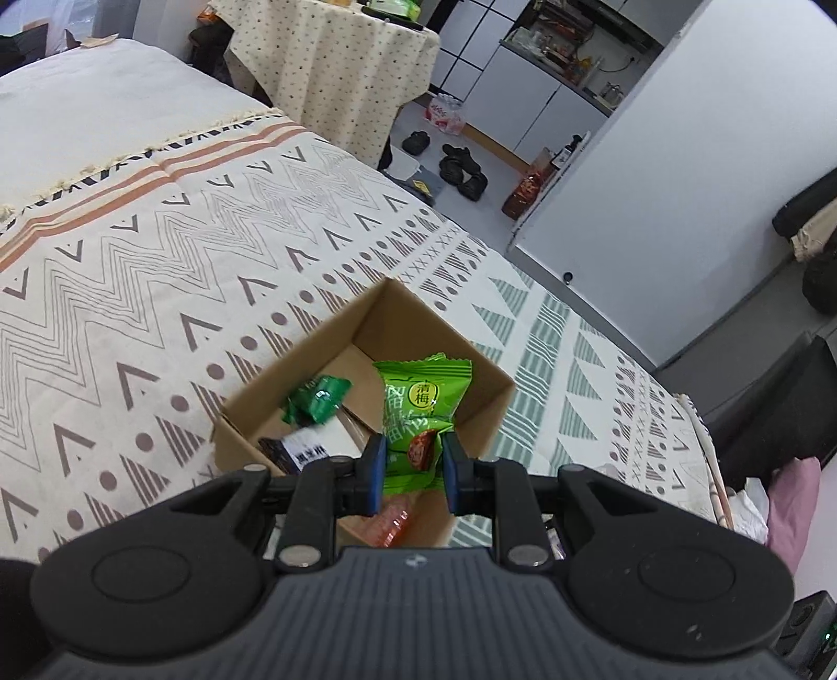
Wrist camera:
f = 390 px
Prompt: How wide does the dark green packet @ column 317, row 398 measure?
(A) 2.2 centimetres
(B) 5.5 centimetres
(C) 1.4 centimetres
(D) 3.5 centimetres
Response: D

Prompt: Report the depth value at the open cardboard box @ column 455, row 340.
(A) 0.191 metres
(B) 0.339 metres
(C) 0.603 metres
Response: B

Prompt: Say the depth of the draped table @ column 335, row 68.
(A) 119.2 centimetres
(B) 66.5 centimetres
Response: B

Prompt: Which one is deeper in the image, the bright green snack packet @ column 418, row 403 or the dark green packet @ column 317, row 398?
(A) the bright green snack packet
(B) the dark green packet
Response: B

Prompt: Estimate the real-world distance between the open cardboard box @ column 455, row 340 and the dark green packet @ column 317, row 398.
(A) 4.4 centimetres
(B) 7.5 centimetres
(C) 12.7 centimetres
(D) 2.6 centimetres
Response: C

